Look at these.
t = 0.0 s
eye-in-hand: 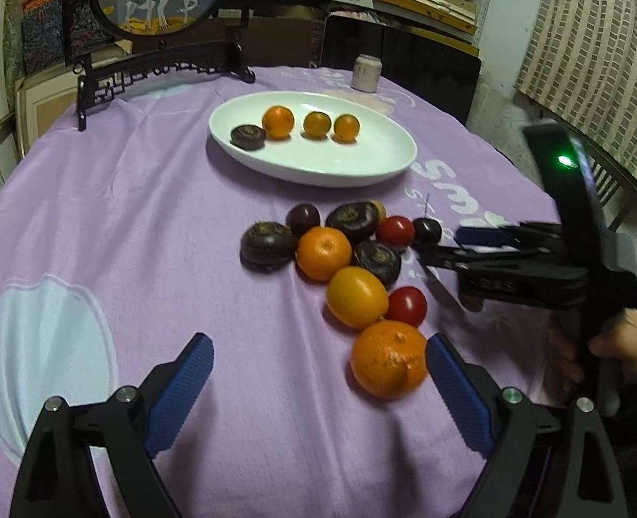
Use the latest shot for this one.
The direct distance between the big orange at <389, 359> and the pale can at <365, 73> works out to 651 mm.
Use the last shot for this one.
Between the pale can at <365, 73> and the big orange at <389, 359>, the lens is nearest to the big orange.
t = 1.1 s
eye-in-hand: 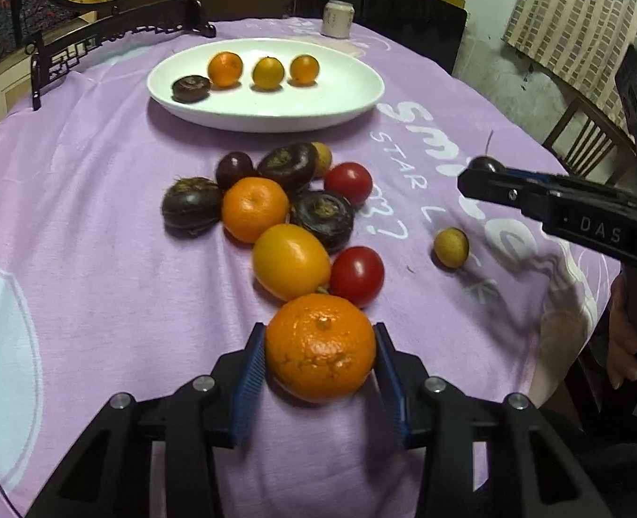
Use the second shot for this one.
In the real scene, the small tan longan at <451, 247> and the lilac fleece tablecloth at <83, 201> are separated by 256 mm, point to point.
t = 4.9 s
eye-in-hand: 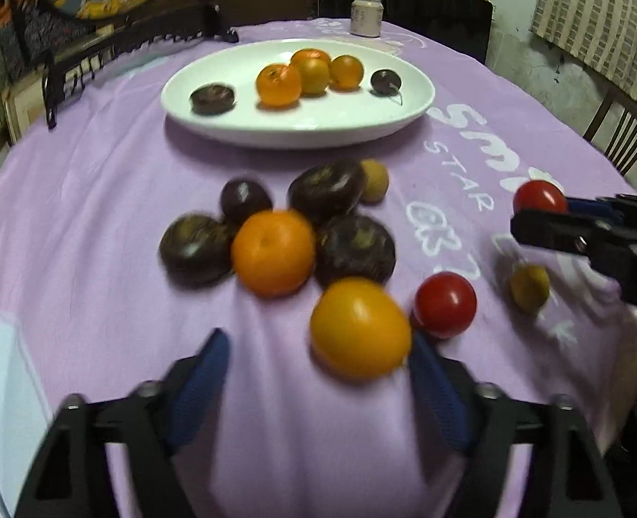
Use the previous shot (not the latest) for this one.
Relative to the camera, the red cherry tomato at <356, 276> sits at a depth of 136 mm.
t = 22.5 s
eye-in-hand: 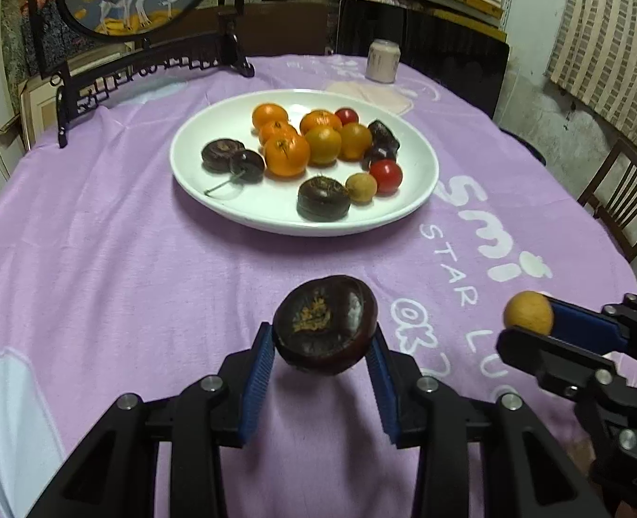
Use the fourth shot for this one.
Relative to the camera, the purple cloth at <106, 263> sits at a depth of 174 mm.
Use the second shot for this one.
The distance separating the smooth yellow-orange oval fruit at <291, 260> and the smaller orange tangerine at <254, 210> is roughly 38 mm.
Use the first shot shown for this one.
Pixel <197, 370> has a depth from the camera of 96 mm.
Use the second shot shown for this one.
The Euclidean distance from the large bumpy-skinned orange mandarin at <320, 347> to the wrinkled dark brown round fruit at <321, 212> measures 86 mm.
